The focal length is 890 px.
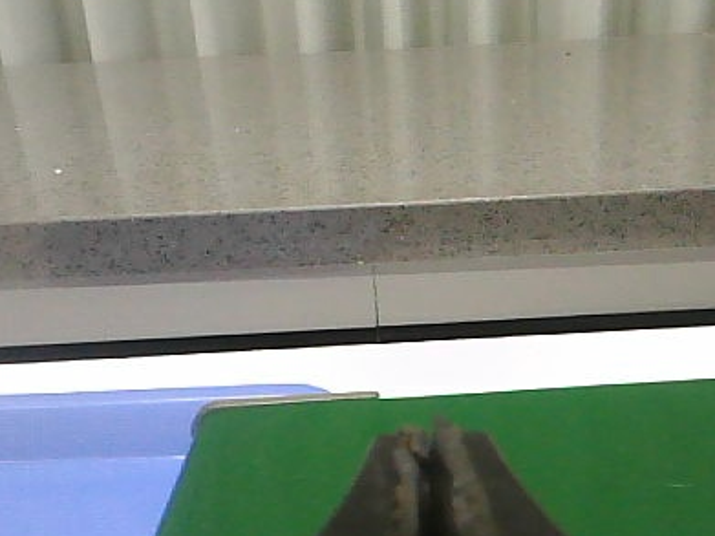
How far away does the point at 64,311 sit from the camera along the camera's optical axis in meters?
0.599

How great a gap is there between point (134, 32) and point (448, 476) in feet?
3.557

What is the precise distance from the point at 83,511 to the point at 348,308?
215 mm

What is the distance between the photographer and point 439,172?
0.605 m

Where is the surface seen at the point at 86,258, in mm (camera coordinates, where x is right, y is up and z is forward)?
(-168, 5, 576)

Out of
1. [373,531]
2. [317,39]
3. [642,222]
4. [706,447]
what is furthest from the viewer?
[317,39]

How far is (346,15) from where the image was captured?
3.525ft

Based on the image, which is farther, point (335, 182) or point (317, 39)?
point (317, 39)

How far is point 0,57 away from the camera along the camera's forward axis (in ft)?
3.677

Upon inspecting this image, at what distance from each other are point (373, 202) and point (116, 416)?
7.68 inches

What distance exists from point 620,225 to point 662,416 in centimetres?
21.5

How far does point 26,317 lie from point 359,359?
0.219m

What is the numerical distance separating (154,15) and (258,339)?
62.4cm

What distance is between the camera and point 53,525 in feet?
1.424

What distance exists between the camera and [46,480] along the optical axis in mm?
469

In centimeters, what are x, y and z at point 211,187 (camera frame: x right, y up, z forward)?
(-9.7, 5.3, 60.7)

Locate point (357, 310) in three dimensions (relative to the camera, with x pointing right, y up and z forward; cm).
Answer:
(0.0, -2.8, 59.2)

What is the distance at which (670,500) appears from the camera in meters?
0.306

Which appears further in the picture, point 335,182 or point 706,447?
point 335,182

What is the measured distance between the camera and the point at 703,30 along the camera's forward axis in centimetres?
109.3

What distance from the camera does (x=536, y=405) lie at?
36.9cm

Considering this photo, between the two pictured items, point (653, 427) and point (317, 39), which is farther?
point (317, 39)

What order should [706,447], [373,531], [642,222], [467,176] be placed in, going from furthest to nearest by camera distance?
[467,176]
[642,222]
[706,447]
[373,531]
